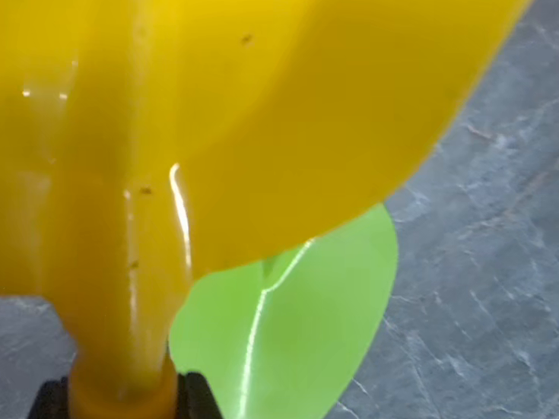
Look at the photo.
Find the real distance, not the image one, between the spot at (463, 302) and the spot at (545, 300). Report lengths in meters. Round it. Roughly 0.03 m
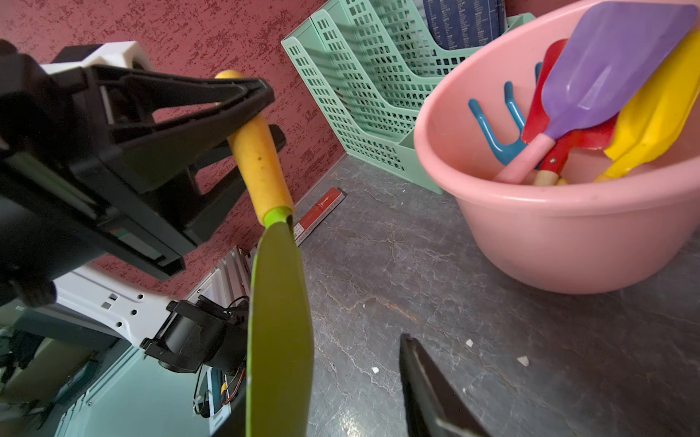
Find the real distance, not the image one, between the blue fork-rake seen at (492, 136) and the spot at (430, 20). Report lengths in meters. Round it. Roughly 0.37 m
